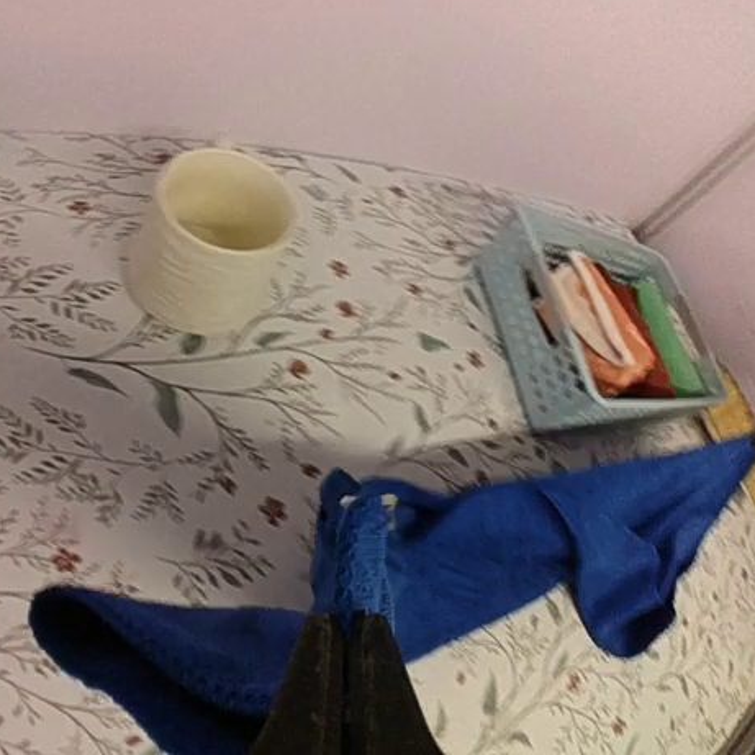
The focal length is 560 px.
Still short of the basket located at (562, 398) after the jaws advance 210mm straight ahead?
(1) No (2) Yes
2
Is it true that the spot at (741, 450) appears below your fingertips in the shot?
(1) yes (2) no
2
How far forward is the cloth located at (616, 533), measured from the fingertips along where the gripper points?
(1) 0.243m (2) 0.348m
1
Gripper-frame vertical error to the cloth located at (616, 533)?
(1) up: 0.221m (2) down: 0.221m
2
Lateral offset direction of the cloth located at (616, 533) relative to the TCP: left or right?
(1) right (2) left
1
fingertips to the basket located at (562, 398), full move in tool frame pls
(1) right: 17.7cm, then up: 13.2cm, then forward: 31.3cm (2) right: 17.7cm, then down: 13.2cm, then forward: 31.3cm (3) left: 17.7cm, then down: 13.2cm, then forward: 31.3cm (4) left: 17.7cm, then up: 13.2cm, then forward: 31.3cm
2
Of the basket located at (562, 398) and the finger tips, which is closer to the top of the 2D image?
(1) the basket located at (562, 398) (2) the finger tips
1
